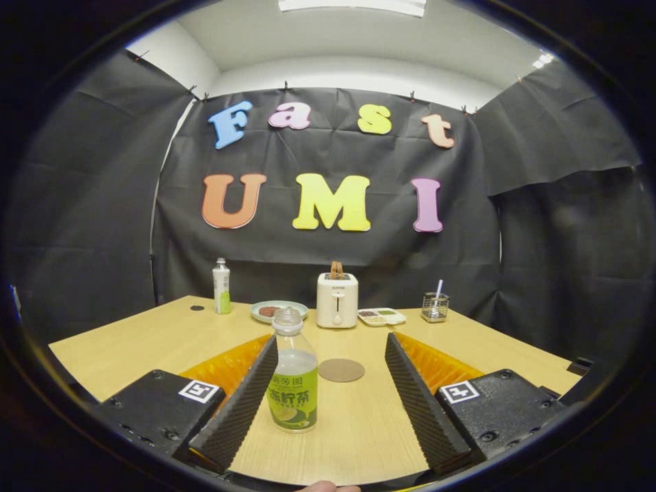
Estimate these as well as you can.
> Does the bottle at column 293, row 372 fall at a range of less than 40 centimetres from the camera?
yes
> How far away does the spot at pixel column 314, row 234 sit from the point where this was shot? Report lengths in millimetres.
927 millimetres
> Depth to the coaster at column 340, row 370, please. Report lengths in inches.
14.4 inches
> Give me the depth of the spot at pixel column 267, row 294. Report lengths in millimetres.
881 millimetres
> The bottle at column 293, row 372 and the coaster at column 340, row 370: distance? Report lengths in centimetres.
25.1 centimetres
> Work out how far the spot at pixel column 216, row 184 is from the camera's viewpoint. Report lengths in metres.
0.891 metres
